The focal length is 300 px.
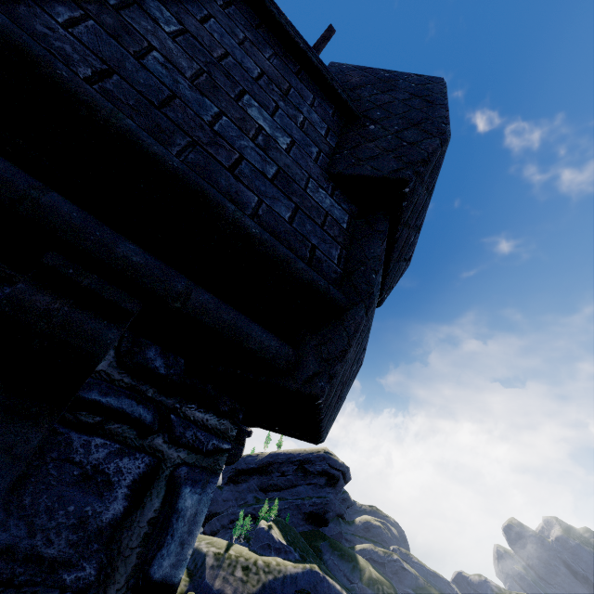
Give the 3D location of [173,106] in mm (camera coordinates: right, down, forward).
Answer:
(-543, -835, 1301)

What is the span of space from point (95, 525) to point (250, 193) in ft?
4.82

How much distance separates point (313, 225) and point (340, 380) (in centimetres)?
85

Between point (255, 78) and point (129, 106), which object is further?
point (255, 78)

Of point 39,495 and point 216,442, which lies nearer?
point 39,495

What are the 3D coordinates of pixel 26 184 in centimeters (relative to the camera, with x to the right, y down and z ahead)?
(-84, -35, 92)

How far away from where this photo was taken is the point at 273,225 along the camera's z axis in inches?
57.6

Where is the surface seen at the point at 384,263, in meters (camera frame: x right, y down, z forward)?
(0.70, -0.27, 2.37)

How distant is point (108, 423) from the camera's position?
1201 millimetres

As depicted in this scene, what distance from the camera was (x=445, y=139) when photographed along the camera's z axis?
2.09 meters

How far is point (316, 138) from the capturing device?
1.99 meters

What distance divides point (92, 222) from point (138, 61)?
78cm

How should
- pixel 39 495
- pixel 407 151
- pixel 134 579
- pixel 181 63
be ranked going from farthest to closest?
1. pixel 407 151
2. pixel 181 63
3. pixel 134 579
4. pixel 39 495

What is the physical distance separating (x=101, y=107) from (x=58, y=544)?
150 centimetres

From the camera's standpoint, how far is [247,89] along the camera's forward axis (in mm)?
1678

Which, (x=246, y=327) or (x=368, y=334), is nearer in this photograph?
(x=246, y=327)

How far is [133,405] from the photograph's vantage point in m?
1.28

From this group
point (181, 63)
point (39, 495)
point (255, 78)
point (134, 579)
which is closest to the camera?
point (39, 495)

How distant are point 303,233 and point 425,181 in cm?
111

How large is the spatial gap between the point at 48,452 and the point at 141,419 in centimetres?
31

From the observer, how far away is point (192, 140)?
1310 mm

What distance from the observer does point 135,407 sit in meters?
1.28

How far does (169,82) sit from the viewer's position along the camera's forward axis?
52.4 inches
